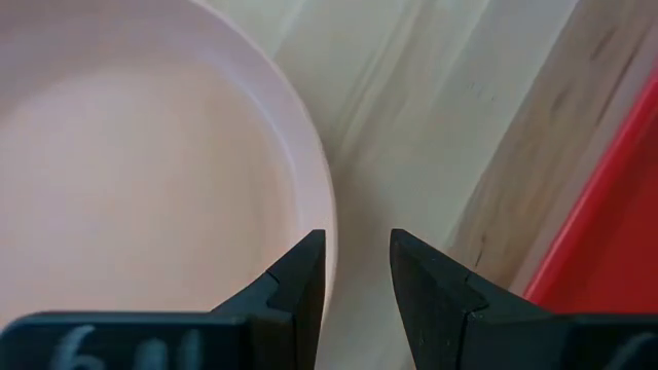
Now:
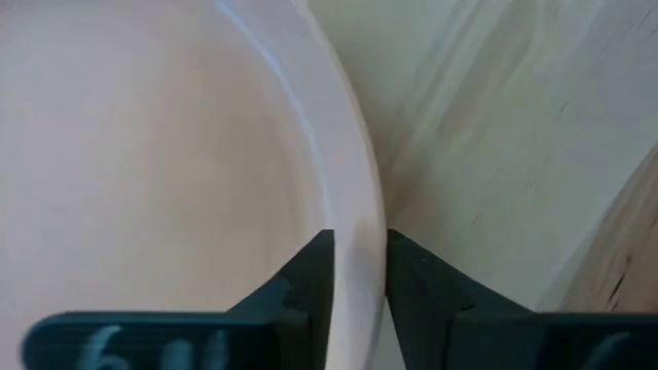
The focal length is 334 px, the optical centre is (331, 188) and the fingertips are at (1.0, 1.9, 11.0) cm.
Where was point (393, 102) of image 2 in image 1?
[329, 121]
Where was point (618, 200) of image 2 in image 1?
[476, 191]
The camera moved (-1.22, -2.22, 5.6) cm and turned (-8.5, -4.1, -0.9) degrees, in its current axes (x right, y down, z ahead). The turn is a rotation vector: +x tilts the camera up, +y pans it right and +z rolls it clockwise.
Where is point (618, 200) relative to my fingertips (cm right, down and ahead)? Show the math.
Match in image 1: (476, 191)
Lens distortion: small
Without the rotation = (476, 191) rotated by (8.5, 4.1, 0.9) degrees = (507, 143)
Disparity in x = 507 - 618 = -111 px
Pixels from centre = 507 - 331 = 176 px
Depth = (focal length · move right - pixels from centre · move ahead) / disparity = (334 · (-1.22) - 176 · 5.6) / (-111) = (-407.48 - 985.6) / (-111) = -1393.08 / (-111) = 12.6 cm
Right of the camera ≈ 11.0 cm
Down from the camera ≈ 0.5 cm
Offset = (right, down, depth) - fingertips = (11.0, 0.5, 12.6) - (1.0, 1.9, 11.0) = (10.0, -1.4, 1.6) cm
Between the fingers? no
